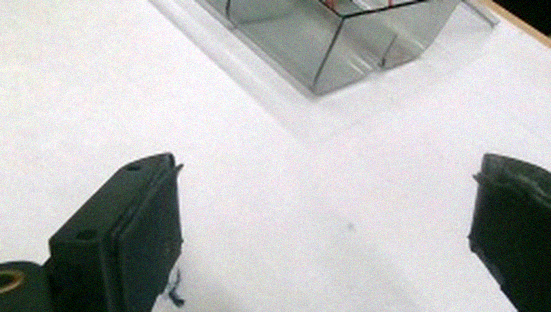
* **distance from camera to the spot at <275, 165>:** 18 cm
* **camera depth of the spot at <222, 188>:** 16 cm
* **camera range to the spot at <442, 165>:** 21 cm
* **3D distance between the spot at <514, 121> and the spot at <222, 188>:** 19 cm
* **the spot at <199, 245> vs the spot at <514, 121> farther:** the spot at <514, 121>
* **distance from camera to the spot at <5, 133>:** 15 cm
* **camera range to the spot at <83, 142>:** 16 cm
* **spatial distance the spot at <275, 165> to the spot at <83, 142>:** 7 cm
